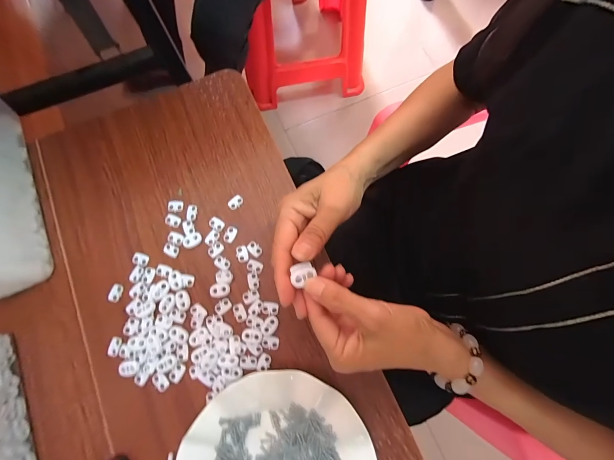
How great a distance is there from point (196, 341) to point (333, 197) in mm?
219

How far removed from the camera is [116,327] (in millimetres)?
324

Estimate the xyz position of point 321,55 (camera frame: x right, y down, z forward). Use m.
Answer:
(0.057, -0.703, 1.155)

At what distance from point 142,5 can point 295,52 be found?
34.34 inches

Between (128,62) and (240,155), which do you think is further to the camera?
(128,62)

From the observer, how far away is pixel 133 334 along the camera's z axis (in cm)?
32.1

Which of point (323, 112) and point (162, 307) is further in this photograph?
point (323, 112)

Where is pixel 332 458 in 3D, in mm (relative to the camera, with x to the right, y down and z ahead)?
(25, 227, 285)

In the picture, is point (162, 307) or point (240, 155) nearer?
point (162, 307)

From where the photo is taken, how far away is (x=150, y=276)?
13.25 inches

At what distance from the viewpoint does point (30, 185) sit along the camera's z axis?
36.5 centimetres

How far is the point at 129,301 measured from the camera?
13.03 inches

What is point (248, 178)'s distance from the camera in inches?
14.68

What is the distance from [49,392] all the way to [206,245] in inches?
9.09

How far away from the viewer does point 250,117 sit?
397mm

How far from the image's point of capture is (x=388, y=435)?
0.978ft

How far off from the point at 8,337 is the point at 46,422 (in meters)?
0.102

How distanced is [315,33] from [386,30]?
0.880ft

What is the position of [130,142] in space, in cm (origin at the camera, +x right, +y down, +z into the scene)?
(-23.9, -11.8, 38.7)

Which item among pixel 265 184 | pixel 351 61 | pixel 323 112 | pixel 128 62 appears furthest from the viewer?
pixel 323 112

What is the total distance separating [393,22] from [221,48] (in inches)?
31.63

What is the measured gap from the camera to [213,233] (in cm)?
34.9

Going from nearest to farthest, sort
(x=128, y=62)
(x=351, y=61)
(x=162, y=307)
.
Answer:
(x=162, y=307) < (x=128, y=62) < (x=351, y=61)
